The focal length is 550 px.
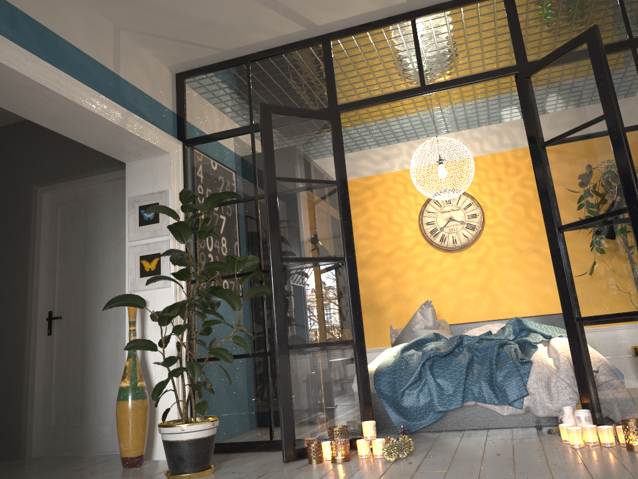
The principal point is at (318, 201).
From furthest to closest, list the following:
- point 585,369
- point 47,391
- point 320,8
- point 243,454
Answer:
point 47,391, point 320,8, point 243,454, point 585,369

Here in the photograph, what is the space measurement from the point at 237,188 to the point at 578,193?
2.39 meters

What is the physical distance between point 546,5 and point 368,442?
122 inches

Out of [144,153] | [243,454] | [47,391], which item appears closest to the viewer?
[243,454]

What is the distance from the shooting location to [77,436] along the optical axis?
14.6ft

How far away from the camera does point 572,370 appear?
3.62 m

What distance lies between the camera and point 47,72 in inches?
125

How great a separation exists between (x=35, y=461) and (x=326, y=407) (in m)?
2.51

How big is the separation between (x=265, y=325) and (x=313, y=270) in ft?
1.99

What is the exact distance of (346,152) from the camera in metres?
6.87

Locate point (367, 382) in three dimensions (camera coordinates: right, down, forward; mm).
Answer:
(320, 1184, 3612)

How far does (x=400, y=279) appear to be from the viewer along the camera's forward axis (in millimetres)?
6366

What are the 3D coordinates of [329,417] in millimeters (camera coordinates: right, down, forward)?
(68, 1344, 3437)

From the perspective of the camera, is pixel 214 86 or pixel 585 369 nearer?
pixel 585 369

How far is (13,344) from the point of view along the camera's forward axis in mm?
4721

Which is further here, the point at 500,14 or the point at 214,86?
the point at 214,86

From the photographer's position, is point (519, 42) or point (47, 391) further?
point (47, 391)

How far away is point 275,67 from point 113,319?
8.13 feet

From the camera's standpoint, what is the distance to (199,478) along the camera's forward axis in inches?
121

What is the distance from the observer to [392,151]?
6.74 meters

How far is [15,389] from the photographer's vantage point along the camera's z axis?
4.61 metres

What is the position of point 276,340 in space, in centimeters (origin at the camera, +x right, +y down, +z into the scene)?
(-26, 86, 340)

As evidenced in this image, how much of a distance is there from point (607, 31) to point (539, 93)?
62 cm
